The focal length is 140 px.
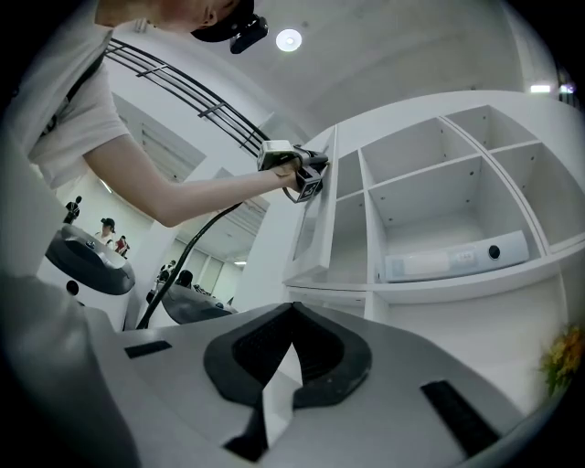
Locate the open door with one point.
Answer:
(314, 224)

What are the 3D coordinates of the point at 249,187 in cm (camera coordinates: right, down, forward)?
(-8.2, -8.8, 24.6)

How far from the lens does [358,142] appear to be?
3.427ft

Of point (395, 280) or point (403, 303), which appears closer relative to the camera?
point (395, 280)

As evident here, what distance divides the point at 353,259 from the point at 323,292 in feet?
0.960

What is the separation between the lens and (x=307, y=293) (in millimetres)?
406

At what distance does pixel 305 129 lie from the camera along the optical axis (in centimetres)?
313.1

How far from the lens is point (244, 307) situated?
3.274 ft

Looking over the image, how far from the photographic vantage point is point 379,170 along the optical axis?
0.618 m

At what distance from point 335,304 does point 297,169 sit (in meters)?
0.519

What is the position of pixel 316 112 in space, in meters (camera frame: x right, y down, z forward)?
(0.650, -3.415, 3.114)

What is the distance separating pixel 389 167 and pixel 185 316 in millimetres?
1206

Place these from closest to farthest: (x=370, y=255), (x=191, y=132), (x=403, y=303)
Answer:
(x=370, y=255), (x=403, y=303), (x=191, y=132)

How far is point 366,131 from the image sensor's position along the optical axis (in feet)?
3.438

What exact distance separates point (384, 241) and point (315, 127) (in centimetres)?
419.9

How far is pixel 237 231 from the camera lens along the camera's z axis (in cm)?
327.6

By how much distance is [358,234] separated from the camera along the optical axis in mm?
616

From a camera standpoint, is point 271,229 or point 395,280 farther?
point 271,229
